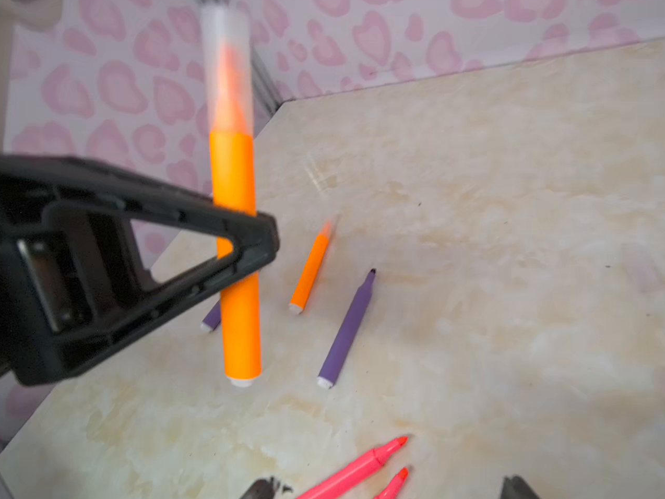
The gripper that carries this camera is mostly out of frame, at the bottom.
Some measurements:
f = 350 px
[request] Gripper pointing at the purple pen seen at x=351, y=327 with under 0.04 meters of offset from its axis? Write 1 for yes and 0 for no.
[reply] 0
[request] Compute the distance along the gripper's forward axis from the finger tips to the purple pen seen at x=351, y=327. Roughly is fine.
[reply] About 22 centimeters along the axis.
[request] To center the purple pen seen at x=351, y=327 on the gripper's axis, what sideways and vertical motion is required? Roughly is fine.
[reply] It's 3 centimeters to the left and 8 centimeters down in the gripper's frame.
